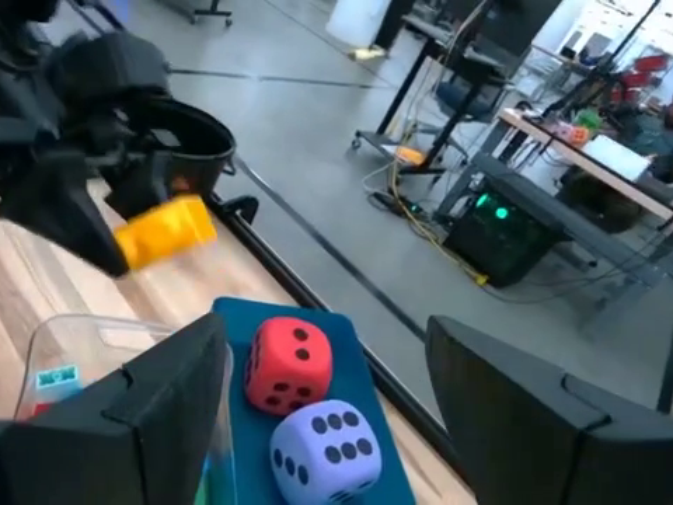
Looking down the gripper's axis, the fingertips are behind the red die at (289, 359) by 313 millimetres.
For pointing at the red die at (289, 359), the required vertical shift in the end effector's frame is down.
